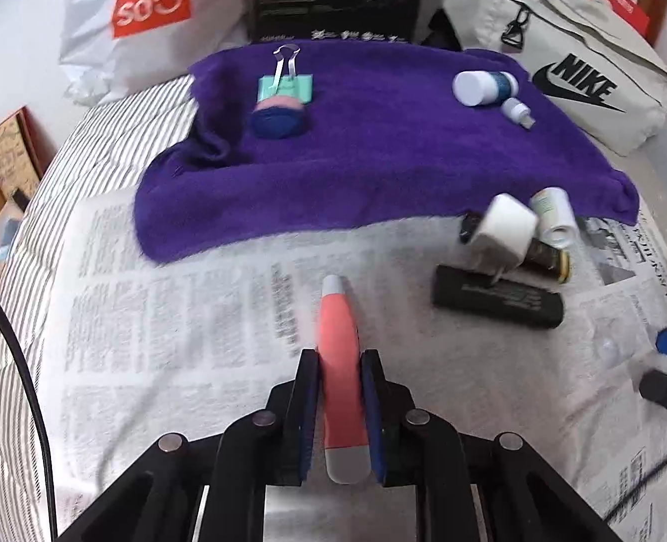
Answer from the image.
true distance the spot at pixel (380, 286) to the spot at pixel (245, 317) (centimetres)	6.6
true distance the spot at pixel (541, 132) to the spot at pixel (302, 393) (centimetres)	32.5
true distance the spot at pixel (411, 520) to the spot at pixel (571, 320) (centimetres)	14.1
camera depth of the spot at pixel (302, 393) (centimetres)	8.6
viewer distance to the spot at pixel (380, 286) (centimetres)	14.9
